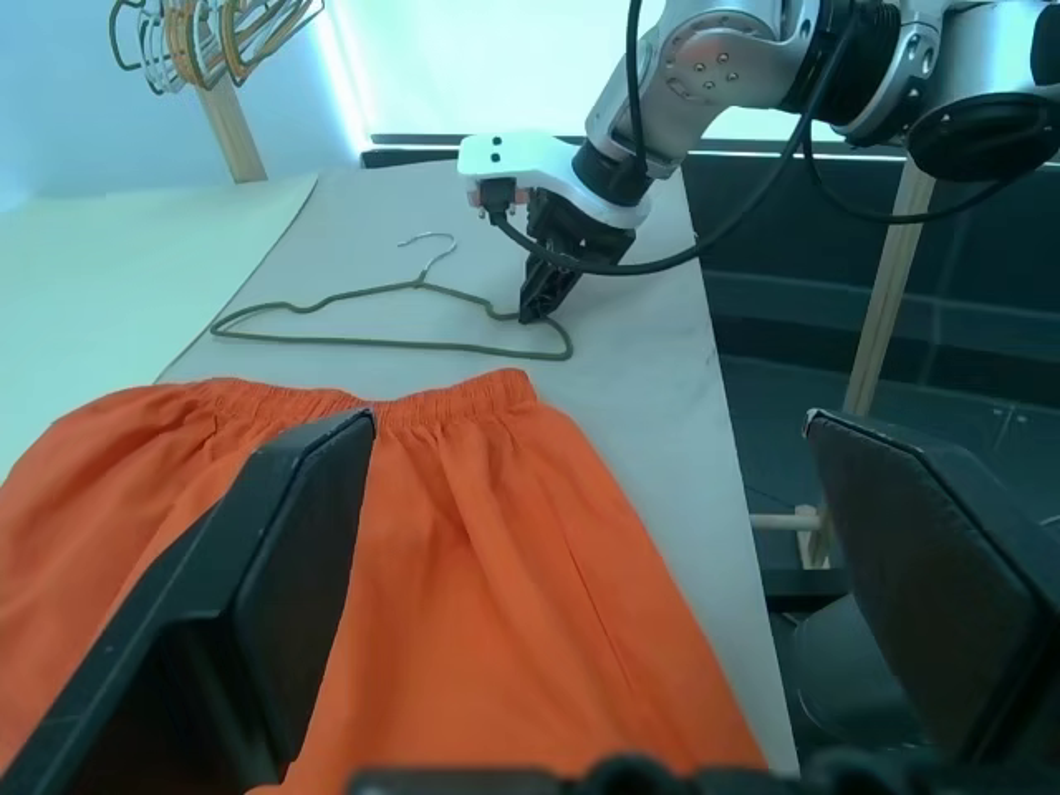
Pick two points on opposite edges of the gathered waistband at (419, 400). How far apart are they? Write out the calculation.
True size ≈ 19.6 cm
Edge pixels: (215, 407), (536, 396)
Size in the image = √((536 - 215)² + (407 - 396)²) = 321 px
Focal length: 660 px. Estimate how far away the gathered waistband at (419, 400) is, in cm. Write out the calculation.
Depth = focal length · true size / size in the image = 660 · 19.6 / 321 = 40.3 cm
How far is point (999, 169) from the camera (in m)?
0.324
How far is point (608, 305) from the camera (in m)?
0.484
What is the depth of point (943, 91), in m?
0.312
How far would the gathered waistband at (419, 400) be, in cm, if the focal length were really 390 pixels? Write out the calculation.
Depth = focal length · true size / size in the image = 390 · 19.6 / 321 = 23.8 cm
